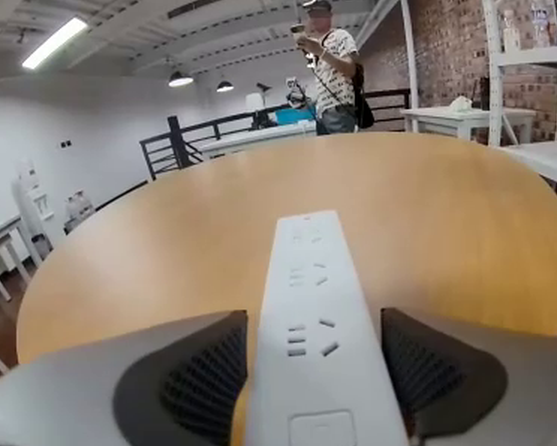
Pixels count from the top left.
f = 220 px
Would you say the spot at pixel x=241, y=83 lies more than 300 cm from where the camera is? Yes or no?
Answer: yes
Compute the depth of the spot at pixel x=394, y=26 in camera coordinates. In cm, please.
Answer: about 250.2 cm
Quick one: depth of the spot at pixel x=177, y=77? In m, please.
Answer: about 3.619 m
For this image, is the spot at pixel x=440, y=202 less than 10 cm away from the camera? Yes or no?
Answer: no
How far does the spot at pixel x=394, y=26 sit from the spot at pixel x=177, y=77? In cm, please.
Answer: about 390.7 cm
